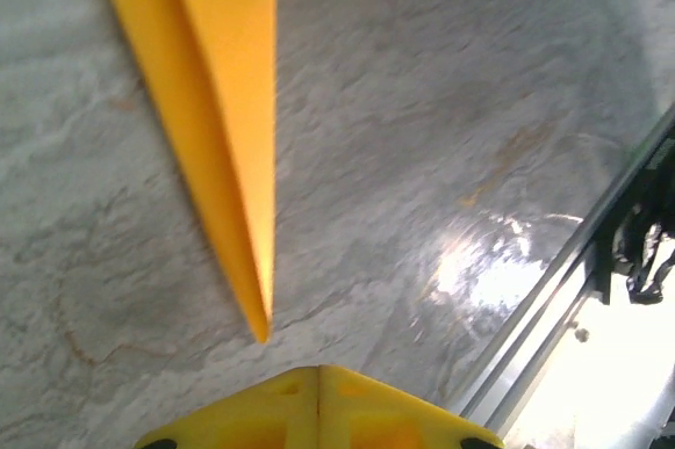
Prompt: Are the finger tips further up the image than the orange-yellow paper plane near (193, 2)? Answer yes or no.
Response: no

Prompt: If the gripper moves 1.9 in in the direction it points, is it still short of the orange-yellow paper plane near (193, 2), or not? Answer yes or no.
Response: no

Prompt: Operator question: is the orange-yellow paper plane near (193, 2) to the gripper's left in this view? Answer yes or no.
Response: yes

